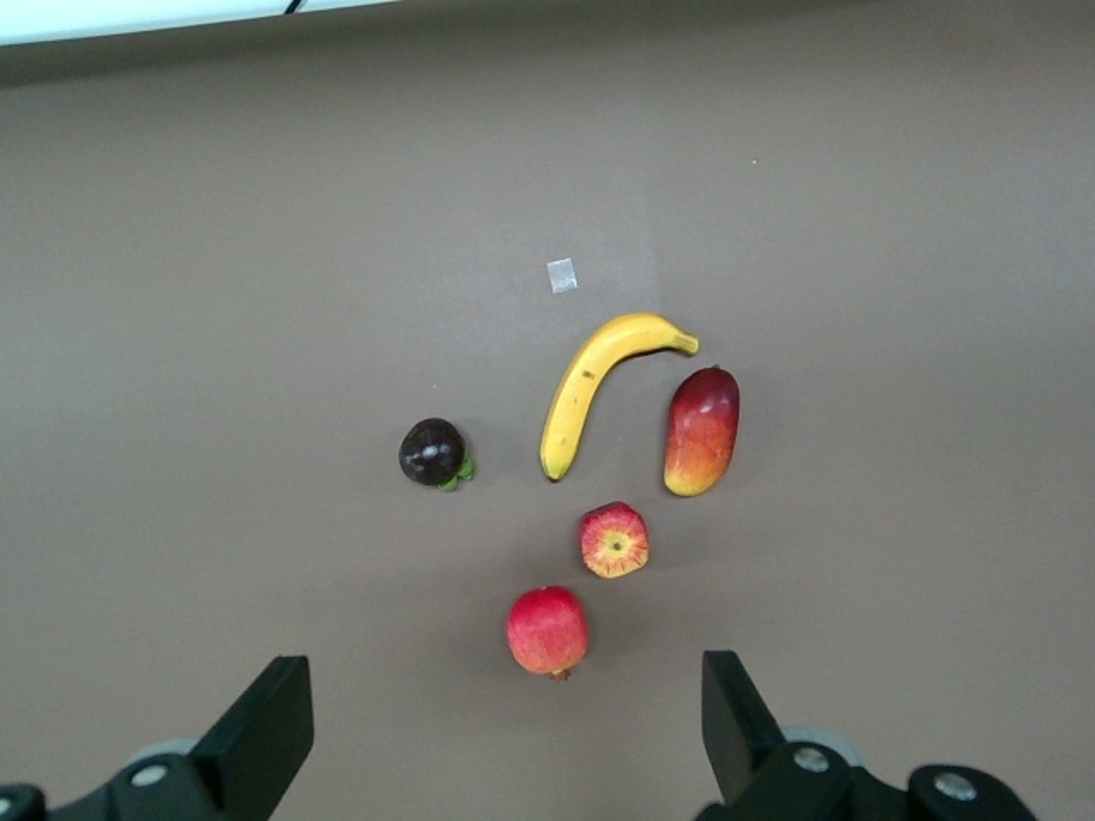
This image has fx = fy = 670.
Query: Please report the distance between the lens and the banana at (x=628, y=334).
Result: 61.4 cm.
Query: I'm curious how wide the pomegranate at (x=544, y=631) is.
Result: 7.4 cm.
